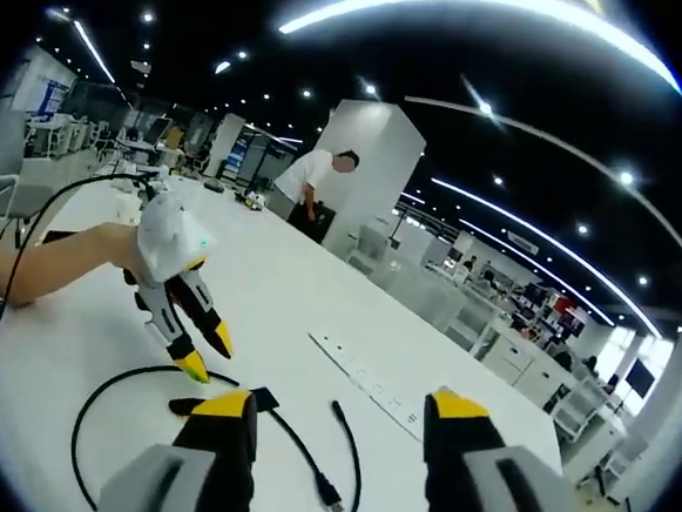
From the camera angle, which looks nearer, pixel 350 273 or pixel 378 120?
pixel 350 273

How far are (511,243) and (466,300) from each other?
207.23 inches

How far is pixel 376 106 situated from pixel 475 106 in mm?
1357

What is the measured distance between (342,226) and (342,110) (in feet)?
6.104

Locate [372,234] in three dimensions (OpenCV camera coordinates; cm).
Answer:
(35.4, -24.4, 275.5)

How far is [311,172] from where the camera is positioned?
2.430 meters

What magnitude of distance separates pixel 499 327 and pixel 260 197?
7.680ft

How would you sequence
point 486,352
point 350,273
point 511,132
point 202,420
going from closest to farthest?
1. point 202,420
2. point 350,273
3. point 486,352
4. point 511,132

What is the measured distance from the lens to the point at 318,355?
42.4cm

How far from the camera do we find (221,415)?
0.236 ft

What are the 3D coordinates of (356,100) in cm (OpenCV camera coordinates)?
(23.4, -236.7, 321.1)

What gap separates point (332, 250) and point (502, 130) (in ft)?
9.154

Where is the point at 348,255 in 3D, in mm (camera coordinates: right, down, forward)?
(86, -7, 3009)

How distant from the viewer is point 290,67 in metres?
3.042

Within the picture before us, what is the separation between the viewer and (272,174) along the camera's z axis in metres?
5.375

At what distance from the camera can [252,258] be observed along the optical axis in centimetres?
70.9

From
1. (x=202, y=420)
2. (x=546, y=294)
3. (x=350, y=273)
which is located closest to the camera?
(x=202, y=420)

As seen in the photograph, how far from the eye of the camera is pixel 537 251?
442.0cm

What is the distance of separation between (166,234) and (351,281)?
841 mm

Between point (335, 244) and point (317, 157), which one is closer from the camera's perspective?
point (317, 157)

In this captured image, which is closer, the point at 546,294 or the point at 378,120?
the point at 378,120

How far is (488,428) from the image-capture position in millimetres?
61

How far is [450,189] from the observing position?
4.794m
